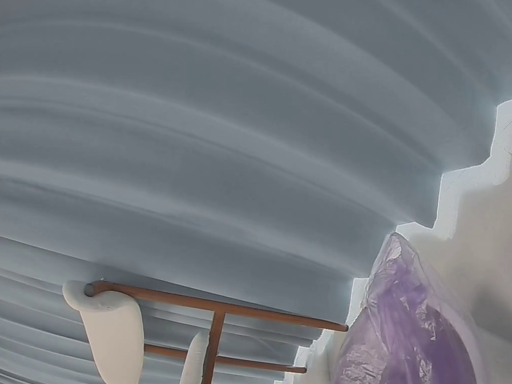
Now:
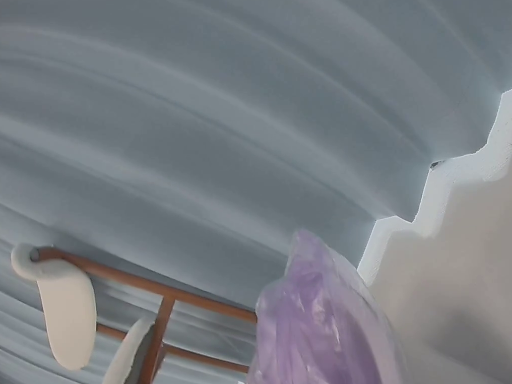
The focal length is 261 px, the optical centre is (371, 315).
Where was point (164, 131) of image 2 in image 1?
[204, 166]
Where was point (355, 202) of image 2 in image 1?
[379, 213]
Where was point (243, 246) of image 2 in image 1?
[281, 259]
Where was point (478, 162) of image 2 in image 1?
[483, 171]
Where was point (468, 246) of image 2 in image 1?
[481, 243]
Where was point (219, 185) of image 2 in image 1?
[262, 210]
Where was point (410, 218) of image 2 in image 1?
[430, 224]
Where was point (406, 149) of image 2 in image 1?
[420, 163]
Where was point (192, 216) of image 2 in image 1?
[232, 238]
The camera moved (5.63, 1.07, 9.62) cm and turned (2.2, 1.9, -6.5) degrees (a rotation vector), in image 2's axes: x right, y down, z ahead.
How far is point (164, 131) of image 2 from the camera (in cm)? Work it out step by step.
Match in image 1: (204, 166)
Lens distortion: too large to triangulate
Estimated depth ≈ 32.4 cm
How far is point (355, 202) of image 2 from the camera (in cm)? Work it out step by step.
Match in image 1: (379, 213)
Lens distortion: small
Without the rotation = (379, 213) rotated by (-2.2, -1.9, 6.5) degrees = (381, 226)
Shift in x = 381 − 355 = 26 px
Pixels from centre = 381 − 371 = 10 px
Depth = (focal length × move right − pixels from centre × move ahead) / shift = (261 × 5.63 − 10 × 9.62) / 26 = (1469.43 − 96.2) / 26 = 1373.23 / 26 = 52.8 cm
